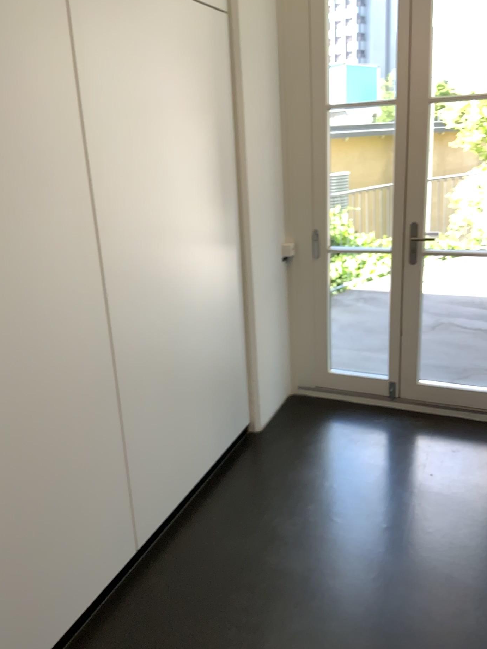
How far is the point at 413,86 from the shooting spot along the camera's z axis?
2853 mm

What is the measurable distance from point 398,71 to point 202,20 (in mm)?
1071

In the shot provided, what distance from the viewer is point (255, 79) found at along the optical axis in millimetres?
2815

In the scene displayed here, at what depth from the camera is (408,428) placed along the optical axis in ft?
10.5

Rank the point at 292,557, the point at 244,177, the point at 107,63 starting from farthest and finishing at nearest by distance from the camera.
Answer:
1. the point at 244,177
2. the point at 292,557
3. the point at 107,63

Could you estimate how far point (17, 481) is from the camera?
164 centimetres

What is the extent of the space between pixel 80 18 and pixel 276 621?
2043 mm

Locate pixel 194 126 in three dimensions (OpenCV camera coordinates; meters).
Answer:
(-0.21, -0.84, 2.41)

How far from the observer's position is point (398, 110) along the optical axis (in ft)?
9.51

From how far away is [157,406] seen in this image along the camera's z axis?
2320 mm

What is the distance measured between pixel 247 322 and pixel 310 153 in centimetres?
104

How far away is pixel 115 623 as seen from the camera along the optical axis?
1.98 meters

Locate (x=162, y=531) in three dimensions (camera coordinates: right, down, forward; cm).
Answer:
(-34, 87, 241)

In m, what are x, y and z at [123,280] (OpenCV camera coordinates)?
(-0.43, -0.16, 2.02)

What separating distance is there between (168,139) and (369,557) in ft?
5.93

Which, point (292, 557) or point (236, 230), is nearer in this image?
point (292, 557)

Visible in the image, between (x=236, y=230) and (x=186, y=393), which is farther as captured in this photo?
(x=236, y=230)

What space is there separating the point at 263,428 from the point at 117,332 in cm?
150

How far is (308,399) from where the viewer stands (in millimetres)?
3597

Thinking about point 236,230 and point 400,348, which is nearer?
point 236,230

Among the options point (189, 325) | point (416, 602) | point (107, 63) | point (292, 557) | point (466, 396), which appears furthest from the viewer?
point (466, 396)

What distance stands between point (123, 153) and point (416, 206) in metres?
1.73

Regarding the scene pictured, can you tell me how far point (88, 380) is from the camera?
6.23 feet
